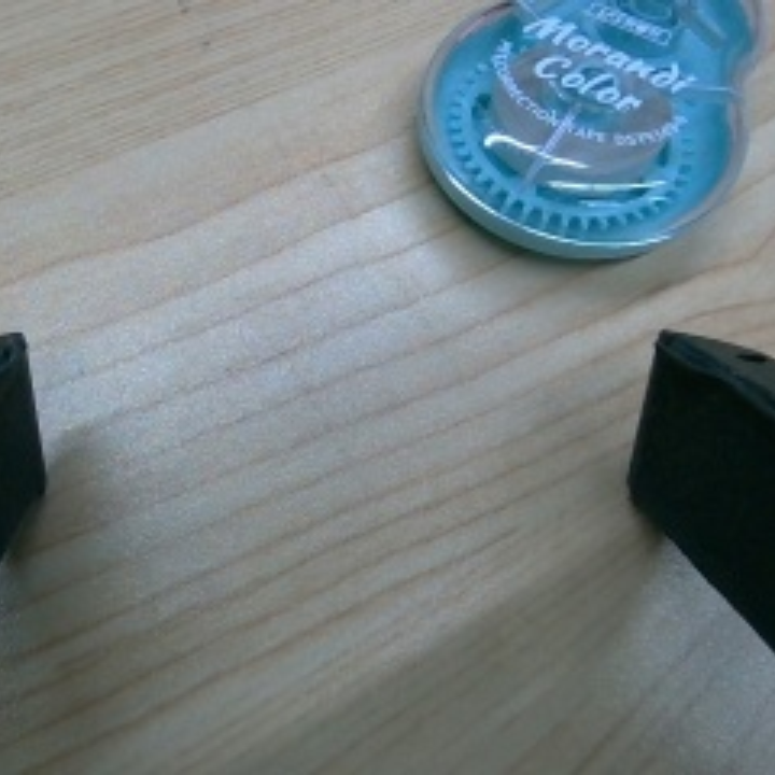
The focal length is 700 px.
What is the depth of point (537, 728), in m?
0.084
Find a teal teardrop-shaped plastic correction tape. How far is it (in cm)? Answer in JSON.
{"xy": [582, 124], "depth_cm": 10.4}
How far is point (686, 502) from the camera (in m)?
0.080
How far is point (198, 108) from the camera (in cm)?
12.4
